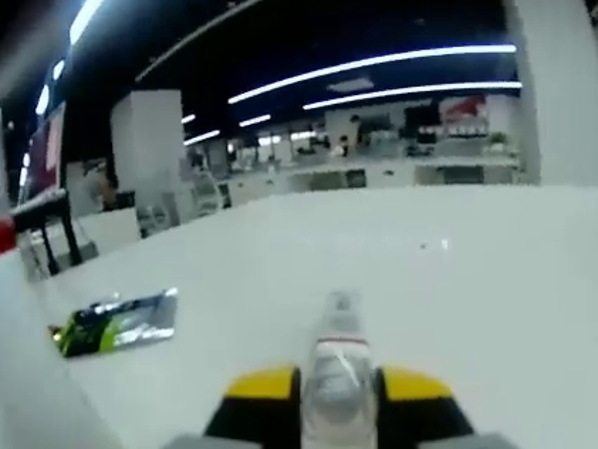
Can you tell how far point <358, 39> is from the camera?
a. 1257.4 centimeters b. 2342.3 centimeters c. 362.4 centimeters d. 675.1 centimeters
c
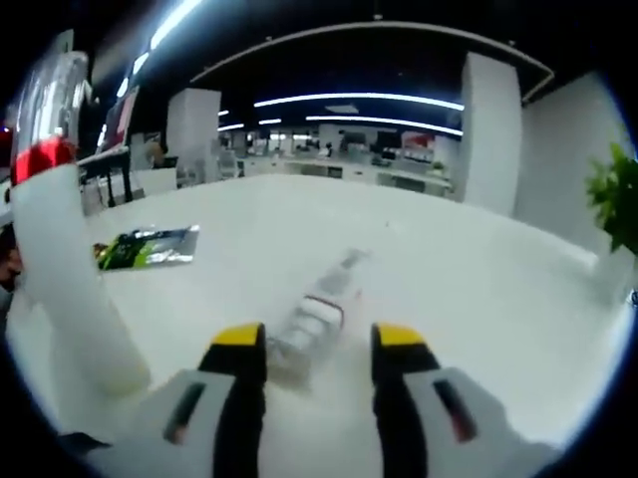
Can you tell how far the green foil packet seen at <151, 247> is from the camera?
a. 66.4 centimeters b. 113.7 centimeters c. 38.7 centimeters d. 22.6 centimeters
d
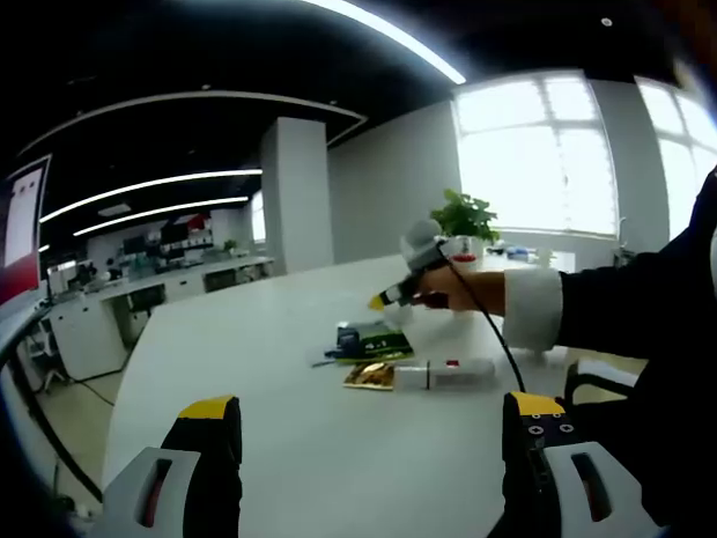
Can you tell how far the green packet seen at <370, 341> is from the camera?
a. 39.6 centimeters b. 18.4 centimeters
a
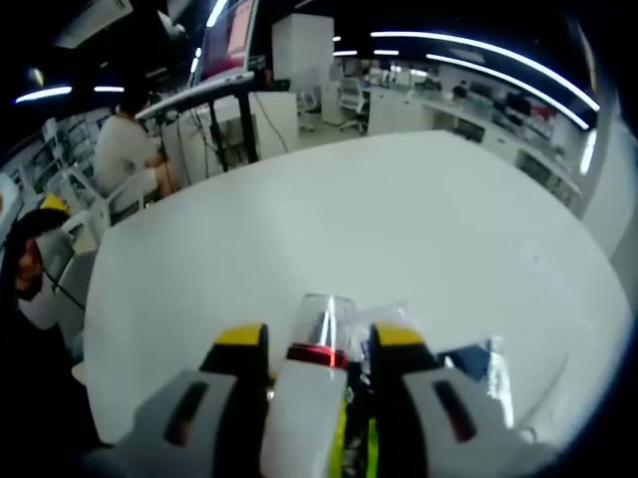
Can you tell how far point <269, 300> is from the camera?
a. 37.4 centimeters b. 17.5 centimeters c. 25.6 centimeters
b
